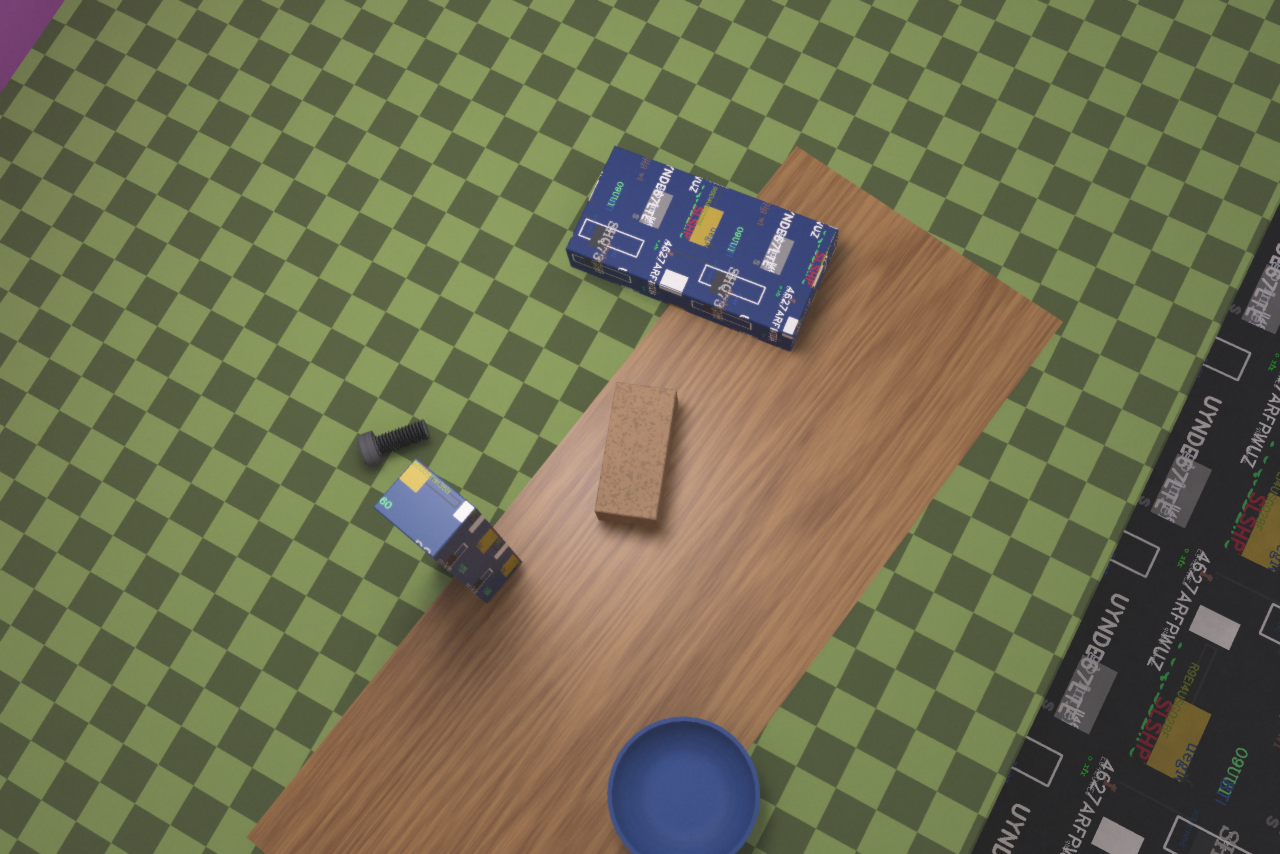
(1) Please determine how far apart the bowl at (683, 790) and the bolt at (390, 441) are.
[A] 32.6 cm [B] 64.0 cm [C] 16.6 cm
Solution: [A]
(2) Check whether the box at (449, 530) lies at a greater depth than the bowl at (683, 790).
[A] No [B] Yes
Solution: [A]
(3) I'd like to know the distance between the box at (449, 530) and the point at (535, 167).
[A] 364.8 cm [B] 80.2 cm [C] 171.0 cm [D] 37.6 cm
Solution: [D]
(4) The point at (429, 559) and the point at (665, 290): distance?
[A] 38.6 cm [B] 26.0 cm [C] 17.5 cm [D] 11.8 cm
Solution: [B]
(5) Report the depth value at the bolt at (390, 441).
[A] 107.5 cm [B] 56.4 cm
Solution: [A]
(6) Estimate how far from the lens the point at (857, 47) is.
[A] 23.8 cm [B] 10.8 cm [C] 52.3 cm [D] 115.0 cm
Solution: [D]
